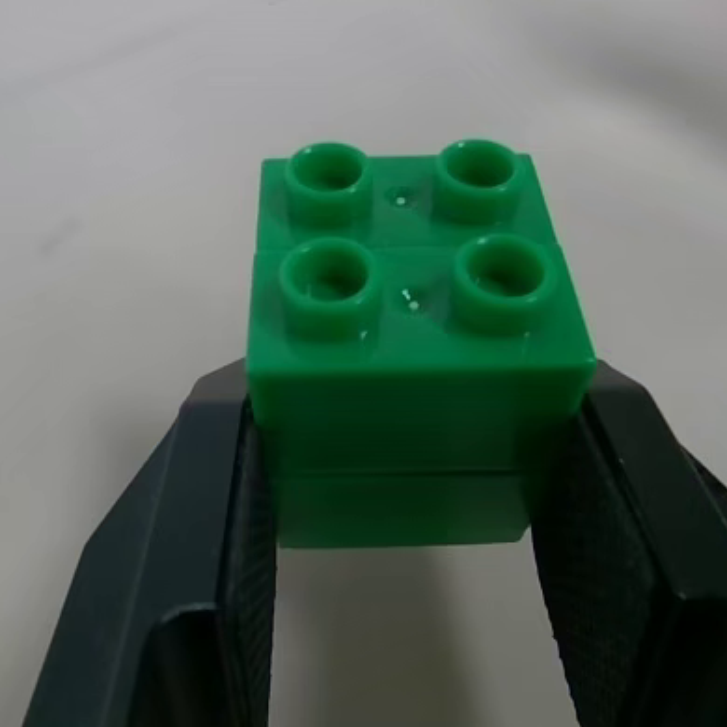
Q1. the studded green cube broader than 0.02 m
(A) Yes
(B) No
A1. A

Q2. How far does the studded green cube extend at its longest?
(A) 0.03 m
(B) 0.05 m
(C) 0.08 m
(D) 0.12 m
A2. B

